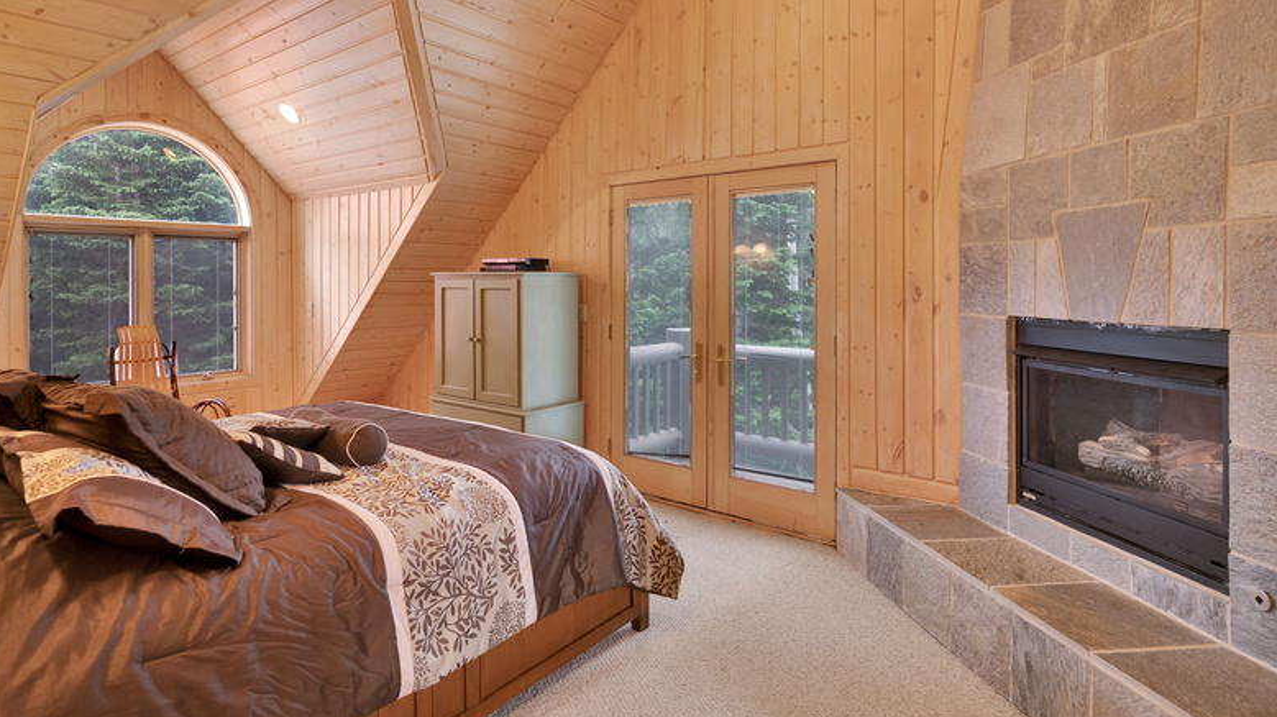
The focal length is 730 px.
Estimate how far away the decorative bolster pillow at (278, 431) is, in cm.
235.9
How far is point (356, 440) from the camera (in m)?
2.303
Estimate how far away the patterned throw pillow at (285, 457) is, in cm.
211.5
